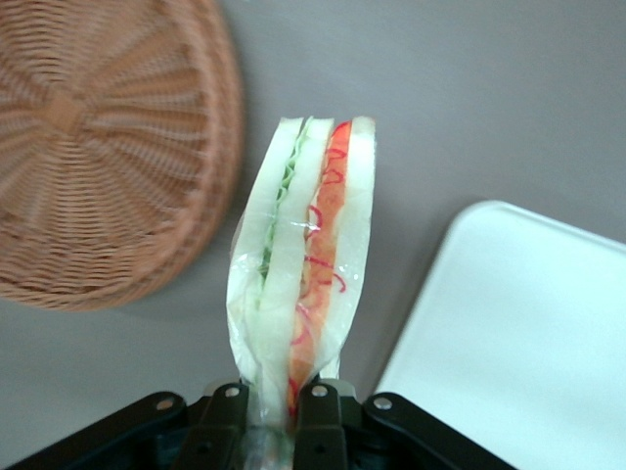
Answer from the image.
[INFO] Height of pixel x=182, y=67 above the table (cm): 1.6
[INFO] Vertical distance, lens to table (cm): 30.9
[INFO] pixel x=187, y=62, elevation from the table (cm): 1.6
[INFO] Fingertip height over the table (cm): 16.6
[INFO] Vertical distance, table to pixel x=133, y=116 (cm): 1.5
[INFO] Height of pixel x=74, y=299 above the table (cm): 5.7
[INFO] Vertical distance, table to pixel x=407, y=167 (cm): 0.0
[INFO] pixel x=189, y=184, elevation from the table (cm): 1.7
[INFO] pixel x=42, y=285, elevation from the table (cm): 4.6
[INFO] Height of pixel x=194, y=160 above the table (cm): 1.6
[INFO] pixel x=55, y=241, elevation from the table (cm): 1.5
